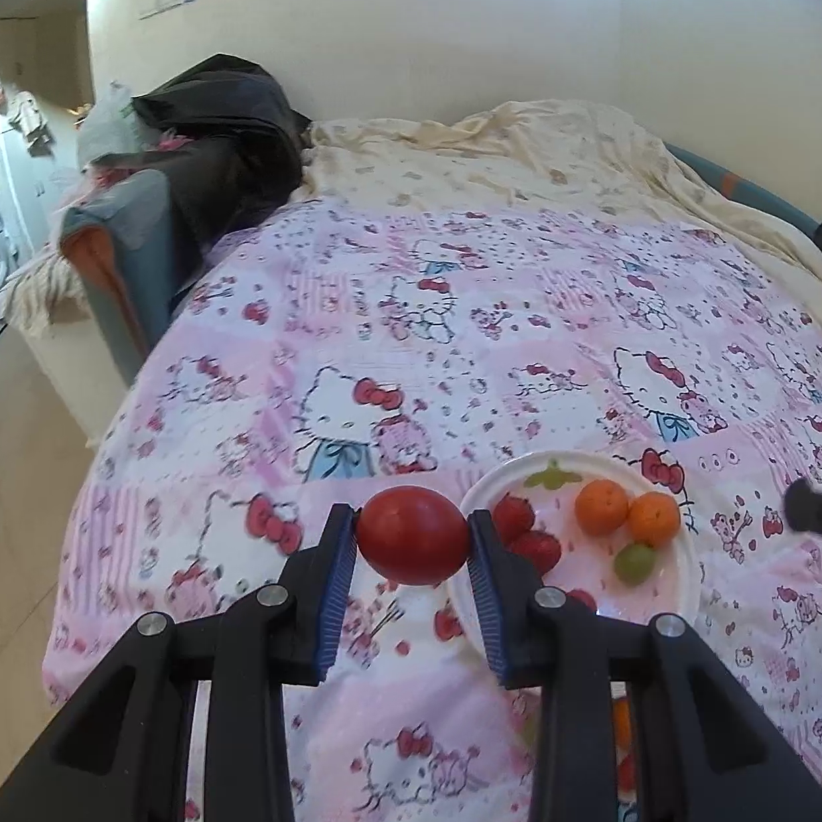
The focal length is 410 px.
Okay, the red cherry tomato near (412, 533) versus the green fruit near (633, 563): which one's closer to the camera? Answer in a sentence. Between the red cherry tomato near (412, 533) and the green fruit near (633, 563), the lens is nearest to the red cherry tomato.
Can you tell whether the red cherry tomato near (412, 533) is broader than 60 millimetres? Return a boolean. false
what depth is the red fruit near (541, 548) at
Roughly is fine. Answer in a sentence. The camera depth at the red fruit near (541, 548) is 256 millimetres.
distance camera the white plate near (673, 587)
Roughly is fine. Answer in a sentence. Measured from the camera, the white plate near (673, 587) is 244 millimetres away.
How far is the green fruit near (633, 563) to the red fruit near (541, 548)? Roughly is fine. Answer in a sentence. The green fruit near (633, 563) and the red fruit near (541, 548) sit about 76 millimetres from each other.
